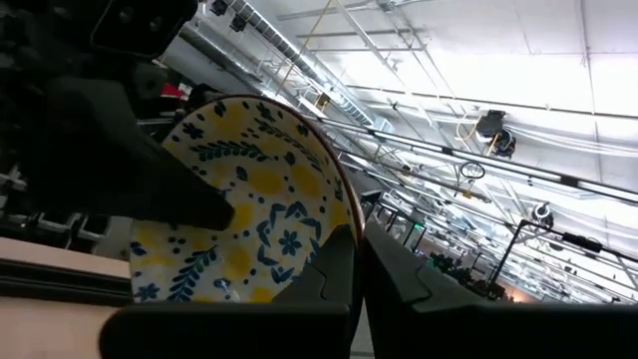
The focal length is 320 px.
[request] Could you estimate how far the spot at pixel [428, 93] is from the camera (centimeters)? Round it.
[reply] 407cm
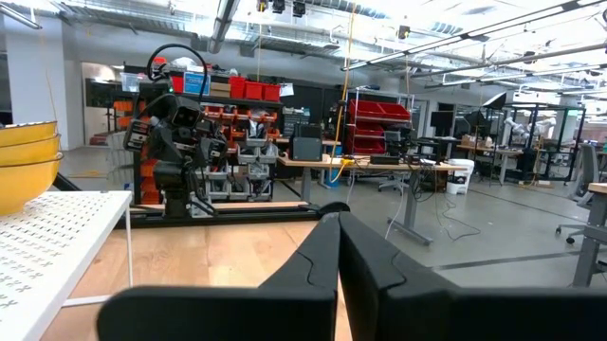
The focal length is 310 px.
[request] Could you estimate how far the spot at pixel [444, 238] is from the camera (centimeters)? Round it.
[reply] 304cm
